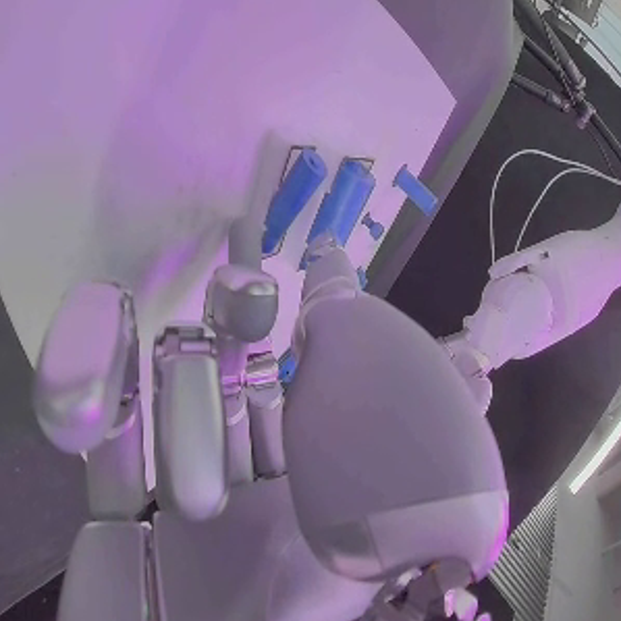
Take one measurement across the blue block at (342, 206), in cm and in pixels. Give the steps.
Real size ≈ 2.3 cm
Edges: (324, 197), (359, 215)
Size in the image = √((359 - 324)² + (215 - 197)²) = 39 px
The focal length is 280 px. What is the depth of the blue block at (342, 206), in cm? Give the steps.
Distance = focal length · real size / size in the image = 280 · 2.3 / 39 = 16.5 cm
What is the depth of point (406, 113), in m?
0.20
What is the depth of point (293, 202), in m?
0.13
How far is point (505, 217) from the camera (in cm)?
59.6
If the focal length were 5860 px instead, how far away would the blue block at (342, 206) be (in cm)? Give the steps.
Distance = focal length · real size / size in the image = 5860 · 2.3 / 39 = 345.6 cm
